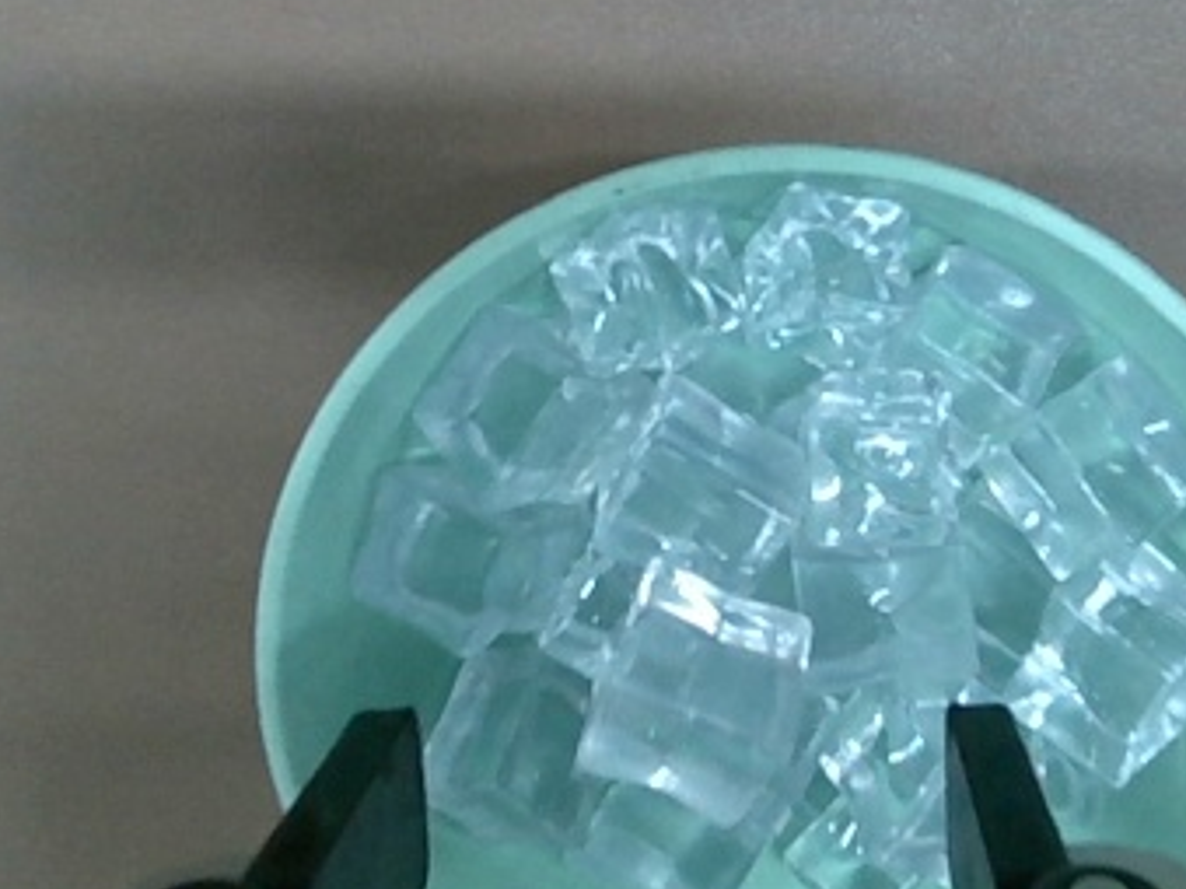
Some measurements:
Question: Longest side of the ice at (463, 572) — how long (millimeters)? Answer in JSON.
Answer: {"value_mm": 27}

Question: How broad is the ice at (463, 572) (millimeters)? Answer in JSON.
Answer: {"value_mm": 19}

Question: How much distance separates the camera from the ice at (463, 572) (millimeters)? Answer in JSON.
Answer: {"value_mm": 188}

